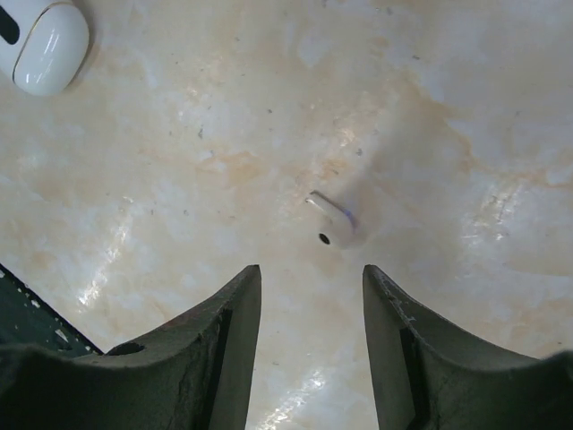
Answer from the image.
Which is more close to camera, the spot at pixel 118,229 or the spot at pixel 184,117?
The spot at pixel 184,117.
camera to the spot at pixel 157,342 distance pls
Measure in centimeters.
8 centimetres.
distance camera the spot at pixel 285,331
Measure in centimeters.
22 centimetres.
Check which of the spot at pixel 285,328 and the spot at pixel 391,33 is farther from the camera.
The spot at pixel 285,328.
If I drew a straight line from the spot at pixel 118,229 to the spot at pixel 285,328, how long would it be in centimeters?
12 centimetres.
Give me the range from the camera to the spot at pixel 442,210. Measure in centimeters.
17 centimetres.
